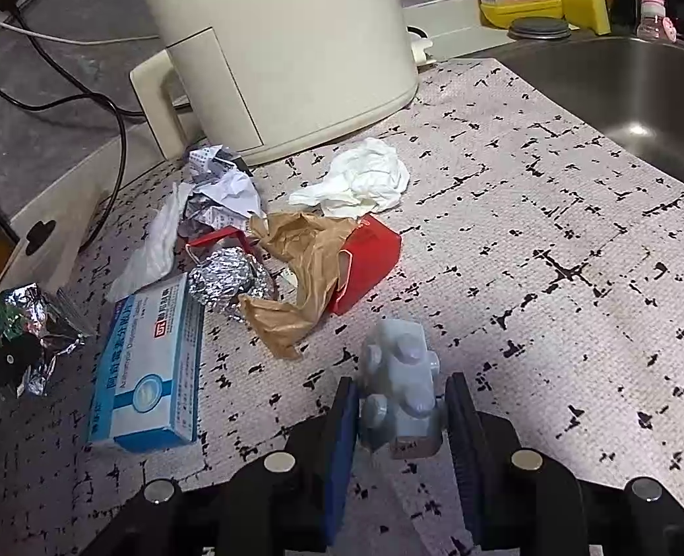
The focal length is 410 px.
camera-to-spot at (269, 40) distance - 10.1 in
depth to the spot at (225, 454) - 6.9 in
how much farther the spot at (568, 181) is than the spot at (477, 386) - 2.1 in
the spot at (568, 181)–the spot at (225, 454) distance - 9.5 in
